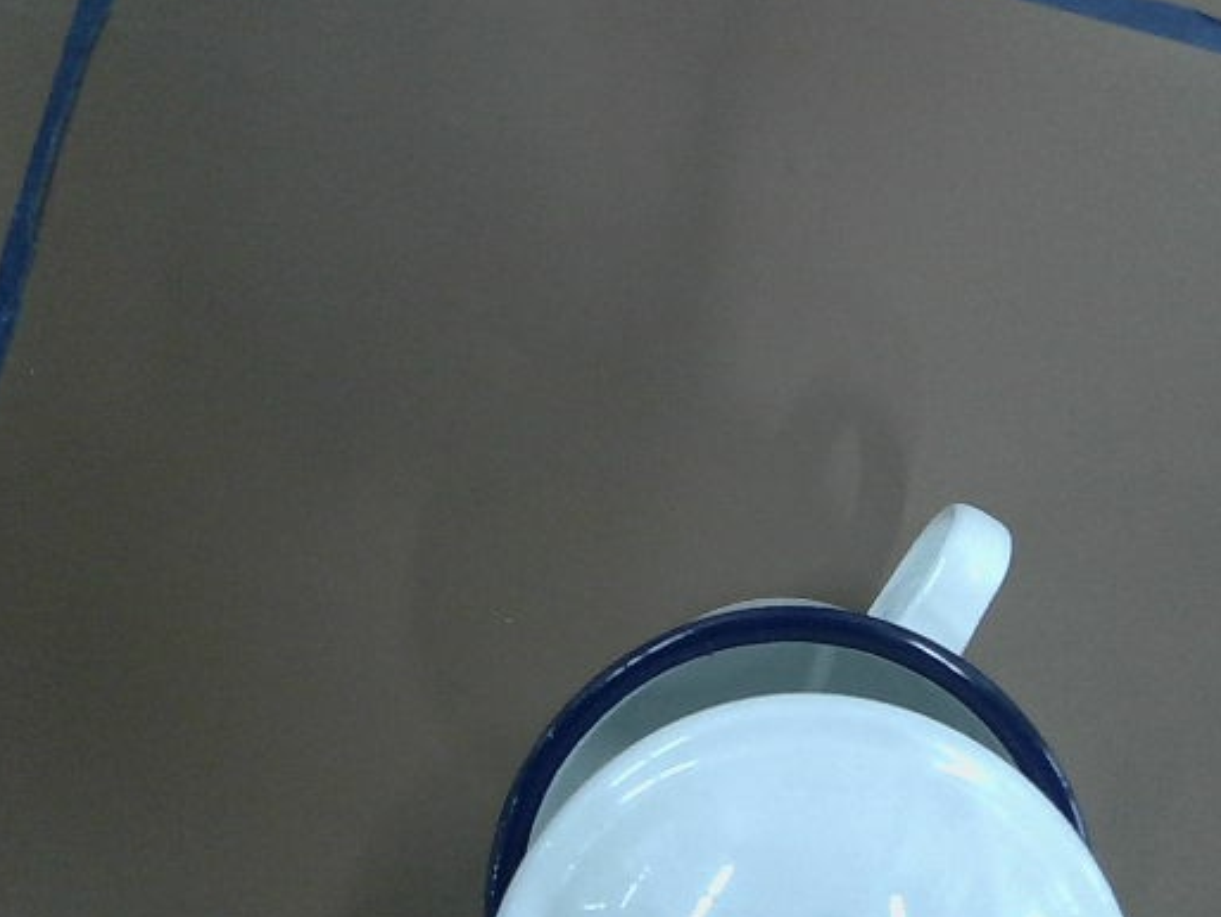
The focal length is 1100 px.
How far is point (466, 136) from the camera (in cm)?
30.6
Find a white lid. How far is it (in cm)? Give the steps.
Position in the image: (808, 877)
Opposite edges: (519, 868), (1096, 868)
Span in the image = 1096 - 519 = 577 px
True span ≈ 8.4 cm
Distance = focal length * true span / span in the image = 1100 * 8.4 / 577 = 16.0 cm
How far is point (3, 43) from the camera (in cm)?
31.1
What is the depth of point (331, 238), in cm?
30.6
